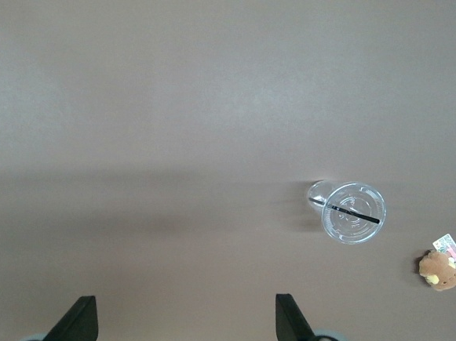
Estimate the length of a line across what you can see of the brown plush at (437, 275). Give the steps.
True size ≈ 7.9 cm
Endpoints: (437, 251), (437, 290)
Size in the image = 290 - 251 = 39 px
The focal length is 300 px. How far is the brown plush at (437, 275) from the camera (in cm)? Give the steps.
Distance = focal length × true size / size in the image = 300 × 7.9 / 39 = 60.8 cm
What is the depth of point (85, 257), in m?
0.642
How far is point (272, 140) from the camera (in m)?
0.585
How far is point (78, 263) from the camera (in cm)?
64.5
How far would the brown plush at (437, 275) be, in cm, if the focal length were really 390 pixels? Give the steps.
Distance = focal length × true size / size in the image = 390 × 7.9 / 39 = 79.0 cm
